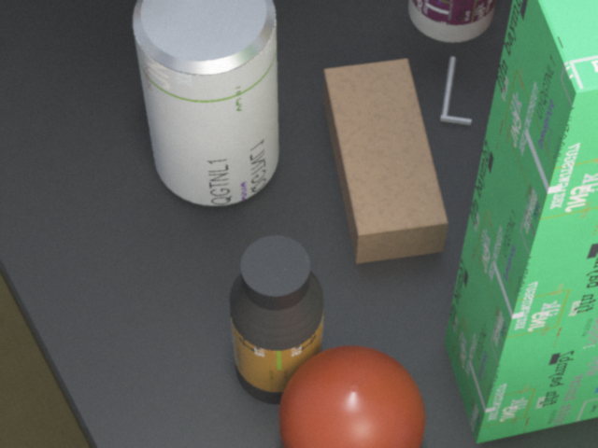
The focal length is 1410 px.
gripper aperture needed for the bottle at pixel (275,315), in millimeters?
Approximately 41 millimetres.
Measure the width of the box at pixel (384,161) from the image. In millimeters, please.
Approximately 49 millimetres.
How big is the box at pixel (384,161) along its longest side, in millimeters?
Approximately 107 millimetres.
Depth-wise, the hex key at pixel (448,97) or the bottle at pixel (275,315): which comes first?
The bottle.
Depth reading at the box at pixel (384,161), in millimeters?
Approximately 715 millimetres.
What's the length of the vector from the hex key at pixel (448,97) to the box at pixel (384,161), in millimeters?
Approximately 76 millimetres.
